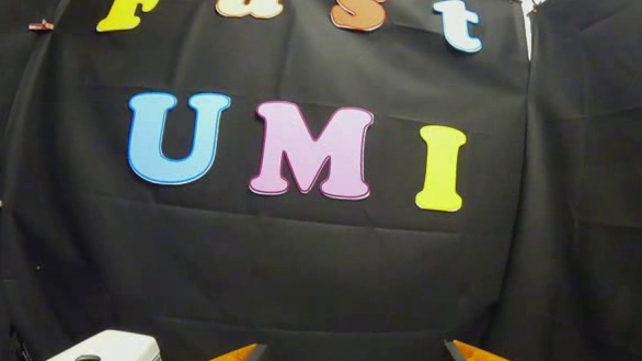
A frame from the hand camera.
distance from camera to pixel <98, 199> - 36.6in.
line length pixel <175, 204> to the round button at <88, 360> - 23.0in.
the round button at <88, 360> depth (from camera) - 17.1in.
